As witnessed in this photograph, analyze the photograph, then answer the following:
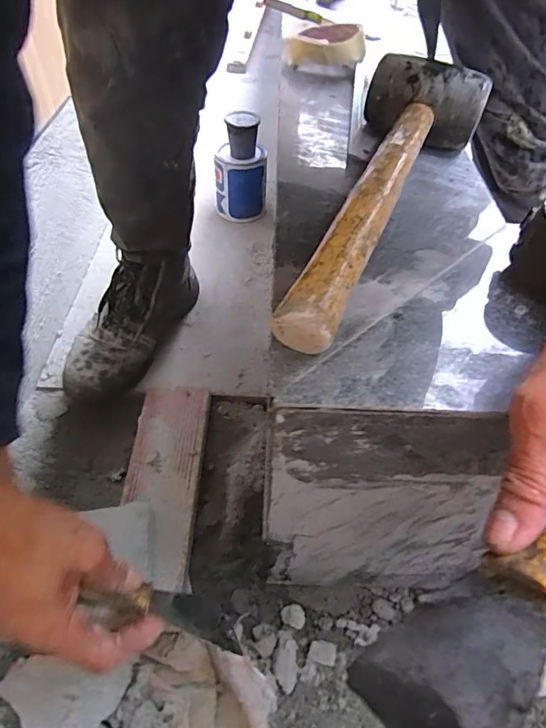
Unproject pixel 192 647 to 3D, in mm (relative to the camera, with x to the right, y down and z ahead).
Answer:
(-80, 278, 452)

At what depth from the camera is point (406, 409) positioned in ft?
0.772

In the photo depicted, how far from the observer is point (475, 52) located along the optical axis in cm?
53.9

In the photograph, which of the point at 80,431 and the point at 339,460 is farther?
the point at 80,431

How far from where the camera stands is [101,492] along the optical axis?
58.9cm

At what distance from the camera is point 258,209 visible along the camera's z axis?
3.128ft

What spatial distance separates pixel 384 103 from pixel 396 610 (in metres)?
0.504

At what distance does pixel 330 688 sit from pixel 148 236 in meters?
0.525

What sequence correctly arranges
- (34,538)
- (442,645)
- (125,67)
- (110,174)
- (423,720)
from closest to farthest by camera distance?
(423,720)
(442,645)
(34,538)
(125,67)
(110,174)

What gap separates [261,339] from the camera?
734mm

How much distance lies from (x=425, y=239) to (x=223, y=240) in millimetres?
603

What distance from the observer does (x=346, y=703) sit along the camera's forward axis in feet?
1.468

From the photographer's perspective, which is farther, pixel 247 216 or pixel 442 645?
pixel 247 216

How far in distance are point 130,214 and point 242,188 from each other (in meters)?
0.445

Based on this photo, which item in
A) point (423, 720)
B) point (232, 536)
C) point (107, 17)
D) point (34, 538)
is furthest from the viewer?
point (232, 536)

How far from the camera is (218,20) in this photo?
392 millimetres

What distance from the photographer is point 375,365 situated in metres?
0.251

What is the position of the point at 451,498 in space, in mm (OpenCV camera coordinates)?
(124, 94, 323)

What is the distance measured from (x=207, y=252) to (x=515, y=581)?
759 millimetres

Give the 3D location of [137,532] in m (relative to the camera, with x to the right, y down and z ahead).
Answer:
(-0.147, 0.182, 0.498)

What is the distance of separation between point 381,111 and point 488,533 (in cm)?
35.9

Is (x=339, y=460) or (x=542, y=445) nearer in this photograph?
(x=542, y=445)

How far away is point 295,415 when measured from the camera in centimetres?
24.1
